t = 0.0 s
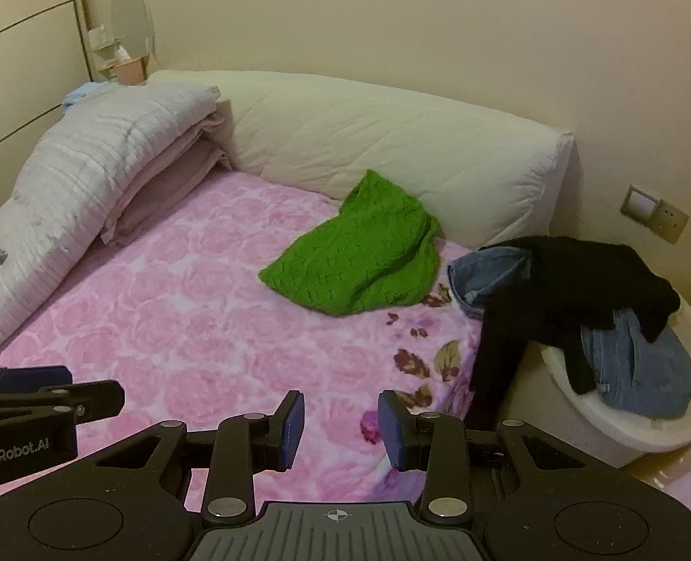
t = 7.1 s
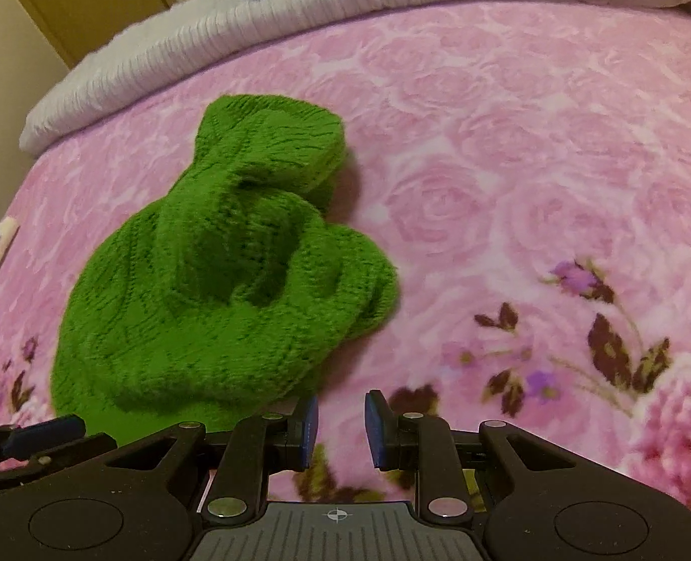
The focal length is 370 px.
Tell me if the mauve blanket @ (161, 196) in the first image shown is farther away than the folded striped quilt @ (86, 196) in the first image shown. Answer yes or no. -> Yes.
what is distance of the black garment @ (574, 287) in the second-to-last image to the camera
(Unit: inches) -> Approx. 21.3in.
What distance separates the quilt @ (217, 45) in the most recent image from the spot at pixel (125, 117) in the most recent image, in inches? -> Approx. 10.4in.
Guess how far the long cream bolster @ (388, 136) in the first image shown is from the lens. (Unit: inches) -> Approx. 31.3in.
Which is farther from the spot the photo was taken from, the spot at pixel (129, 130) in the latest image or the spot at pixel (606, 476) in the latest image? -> The spot at pixel (129, 130) in the latest image.
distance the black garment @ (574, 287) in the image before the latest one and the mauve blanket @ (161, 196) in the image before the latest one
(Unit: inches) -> Approx. 39.9in.
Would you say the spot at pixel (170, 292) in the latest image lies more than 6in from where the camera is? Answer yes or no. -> Yes.
